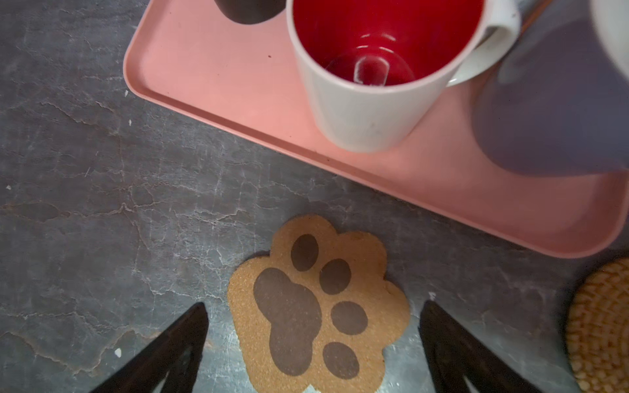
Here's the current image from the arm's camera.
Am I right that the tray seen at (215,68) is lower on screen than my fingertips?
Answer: No.
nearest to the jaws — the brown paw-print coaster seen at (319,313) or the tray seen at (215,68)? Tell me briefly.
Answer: Pretty sure it's the brown paw-print coaster.
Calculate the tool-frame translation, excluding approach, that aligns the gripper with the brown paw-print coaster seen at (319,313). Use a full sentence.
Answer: It's 0.008 m right and 0.057 m down in the gripper's frame.
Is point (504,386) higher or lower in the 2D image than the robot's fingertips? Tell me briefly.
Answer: Point (504,386) is lower in the 2D image.
